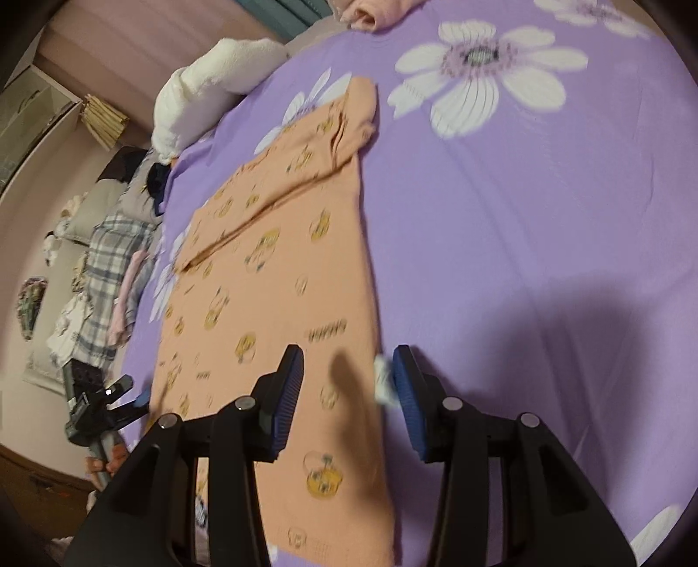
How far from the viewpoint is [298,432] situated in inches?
5.29

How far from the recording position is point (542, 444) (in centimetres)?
5.1

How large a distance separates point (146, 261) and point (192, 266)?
0.469 metres

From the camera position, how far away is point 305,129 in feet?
1.011

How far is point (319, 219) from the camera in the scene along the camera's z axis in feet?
0.641

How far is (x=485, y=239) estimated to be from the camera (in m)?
0.118

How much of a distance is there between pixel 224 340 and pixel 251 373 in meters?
0.055

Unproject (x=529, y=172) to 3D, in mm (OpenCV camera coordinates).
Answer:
(99, -62, 114)

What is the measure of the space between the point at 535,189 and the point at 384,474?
0.159 m

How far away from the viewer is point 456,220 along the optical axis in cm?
13.2

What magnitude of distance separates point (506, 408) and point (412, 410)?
0.134ft

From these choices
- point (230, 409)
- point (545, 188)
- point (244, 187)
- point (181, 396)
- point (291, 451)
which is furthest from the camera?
point (244, 187)

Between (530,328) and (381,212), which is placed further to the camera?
(381,212)

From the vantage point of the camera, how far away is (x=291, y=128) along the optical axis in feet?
1.106

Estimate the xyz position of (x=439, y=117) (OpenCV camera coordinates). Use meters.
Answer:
(0.070, -0.131, 0.171)

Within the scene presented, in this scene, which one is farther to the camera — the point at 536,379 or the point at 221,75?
the point at 221,75

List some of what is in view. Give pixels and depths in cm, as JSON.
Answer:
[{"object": "small white label", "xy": [383, 379], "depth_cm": 12.0}, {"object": "white pillow", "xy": [210, 87], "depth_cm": 40.7}]

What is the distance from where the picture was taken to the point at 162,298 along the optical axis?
1.420 feet
